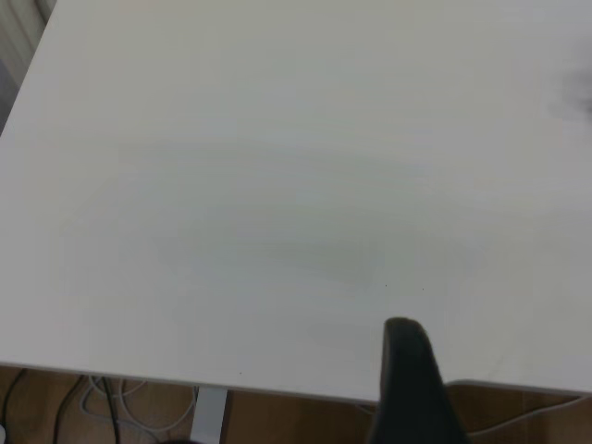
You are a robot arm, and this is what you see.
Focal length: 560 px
Q: From the camera, how far is point <141, 61>?
A: 15.8 cm B: 31.2 cm C: 61.3 cm
A: C
Q: i need the depth for point <26, 221>
A: 38.0 cm B: 74.6 cm C: 27.1 cm D: 53.3 cm
A: D
Q: I want to know how far point <59, 83> is from point <389, 245>.
A: 38.5 cm B: 20.2 cm
A: A
Q: Please tell me the depth of point <382, 305> as seen from the camera.
A: 76.7 cm B: 49.2 cm
A: B
Q: What's the difference between how far point <59, 83> is and how far point <389, 245> is from the camera?
A: 8.5 cm B: 16.5 cm
A: A
Q: camera to point <40, 365> distance pls
A: 47.5 cm B: 30.0 cm C: 118.8 cm D: 75.1 cm
A: A
